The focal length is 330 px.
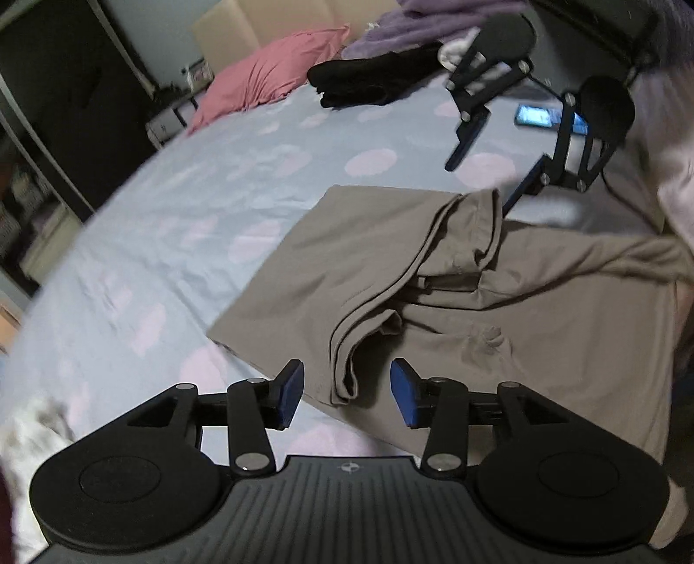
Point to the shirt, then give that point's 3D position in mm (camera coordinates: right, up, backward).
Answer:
[501,312], at (105, -20, -205)

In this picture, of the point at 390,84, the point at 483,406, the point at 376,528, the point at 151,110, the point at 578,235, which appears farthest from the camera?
the point at 151,110

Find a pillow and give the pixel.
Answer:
[273,76]

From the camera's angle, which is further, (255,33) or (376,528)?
(255,33)

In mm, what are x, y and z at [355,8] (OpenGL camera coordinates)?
(28, 1019, -899)

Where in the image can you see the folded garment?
[457,294]

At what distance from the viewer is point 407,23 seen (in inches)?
27.80

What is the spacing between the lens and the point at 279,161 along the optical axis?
1.716ft

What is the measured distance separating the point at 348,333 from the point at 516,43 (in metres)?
0.227

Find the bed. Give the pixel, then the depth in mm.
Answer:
(173, 207), 609 mm

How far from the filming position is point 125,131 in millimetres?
1767

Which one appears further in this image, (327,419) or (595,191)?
(595,191)

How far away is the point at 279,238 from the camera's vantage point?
362 mm

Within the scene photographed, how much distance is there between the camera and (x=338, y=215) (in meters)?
0.300

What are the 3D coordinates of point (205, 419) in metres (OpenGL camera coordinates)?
(-0.044, -0.042, -0.088)

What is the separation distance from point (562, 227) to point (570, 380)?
5.40 inches

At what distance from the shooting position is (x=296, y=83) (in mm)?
877

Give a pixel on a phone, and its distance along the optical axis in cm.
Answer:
[538,116], 33.6 cm

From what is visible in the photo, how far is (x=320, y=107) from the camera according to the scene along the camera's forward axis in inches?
25.68

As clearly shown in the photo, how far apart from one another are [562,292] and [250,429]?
0.713 ft

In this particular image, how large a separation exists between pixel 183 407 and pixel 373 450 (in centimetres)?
14.0

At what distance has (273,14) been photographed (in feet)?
3.425
